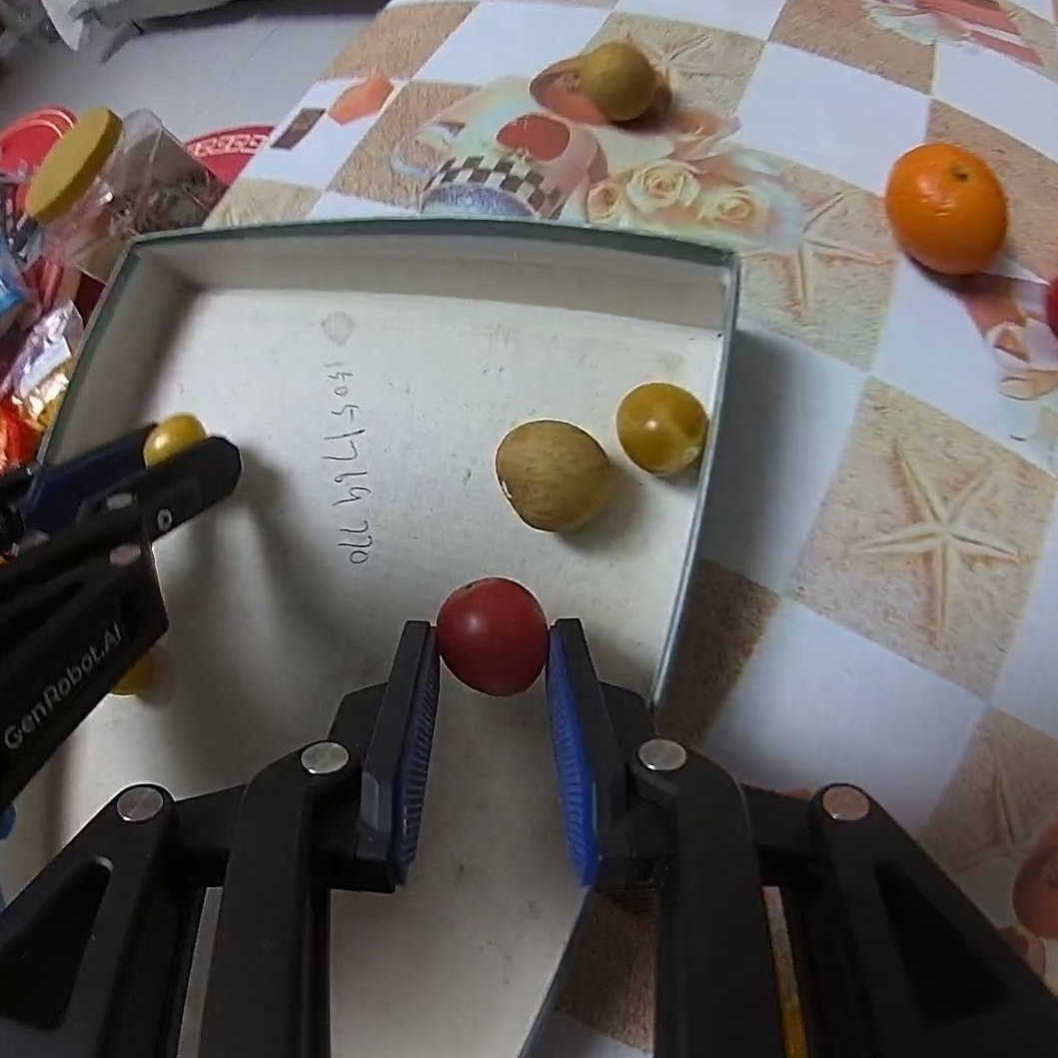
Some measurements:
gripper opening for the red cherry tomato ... 22 mm.
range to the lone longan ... 163 mm.
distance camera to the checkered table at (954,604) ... 119 mm.
